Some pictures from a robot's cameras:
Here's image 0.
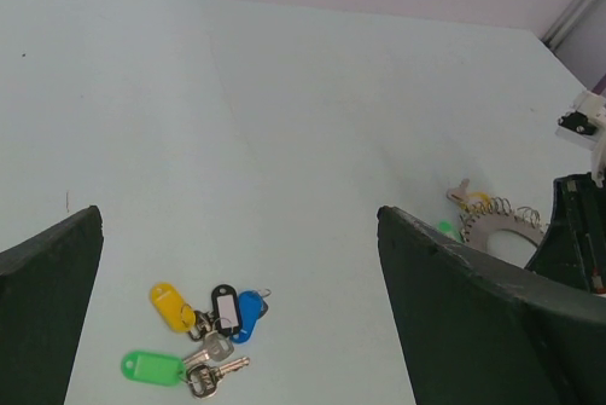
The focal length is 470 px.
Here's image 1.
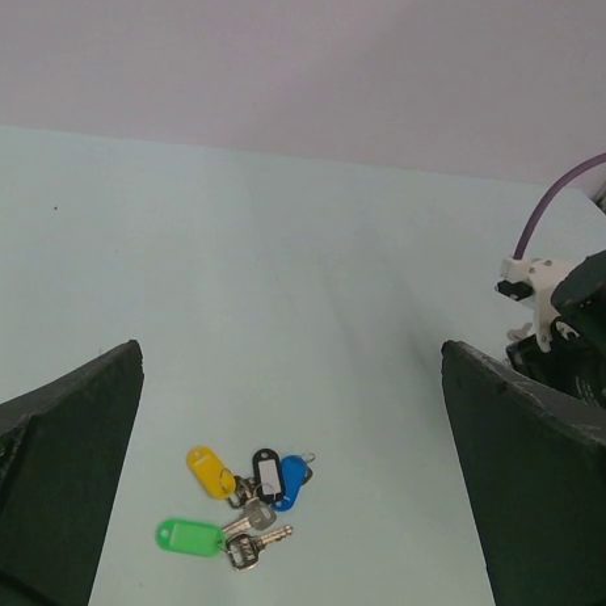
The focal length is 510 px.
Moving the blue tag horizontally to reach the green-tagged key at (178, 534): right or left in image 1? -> Left
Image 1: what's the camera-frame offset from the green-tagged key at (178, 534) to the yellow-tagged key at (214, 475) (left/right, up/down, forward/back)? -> 20 mm right, then 30 mm up, then 35 mm forward
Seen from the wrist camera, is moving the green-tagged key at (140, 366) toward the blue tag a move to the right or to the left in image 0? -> Right
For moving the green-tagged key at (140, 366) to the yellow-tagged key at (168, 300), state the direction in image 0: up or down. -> Up
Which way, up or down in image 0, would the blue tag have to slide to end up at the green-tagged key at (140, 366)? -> Down
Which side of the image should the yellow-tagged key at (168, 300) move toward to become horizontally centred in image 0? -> Right
